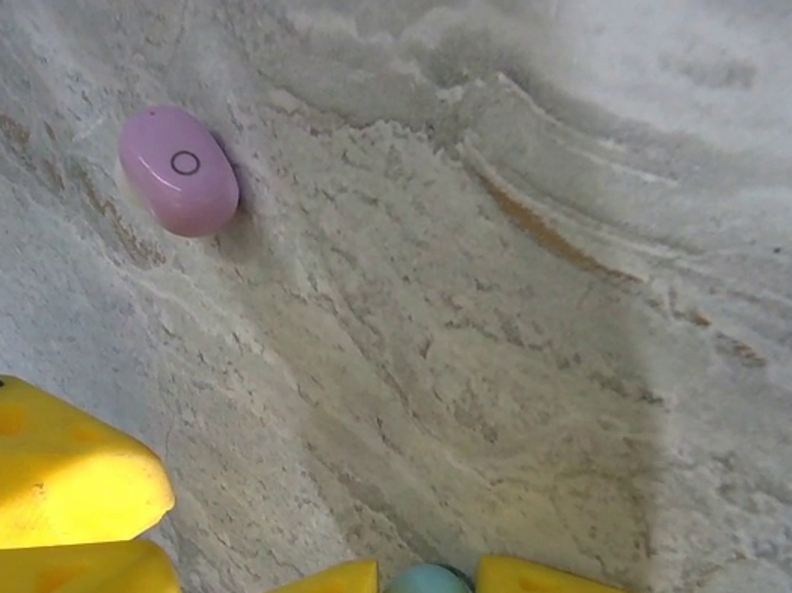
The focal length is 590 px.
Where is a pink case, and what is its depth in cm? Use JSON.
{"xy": [175, 165], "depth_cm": 8.9}
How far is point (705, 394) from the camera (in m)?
0.065
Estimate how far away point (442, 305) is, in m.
0.083
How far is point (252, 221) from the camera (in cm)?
10.1
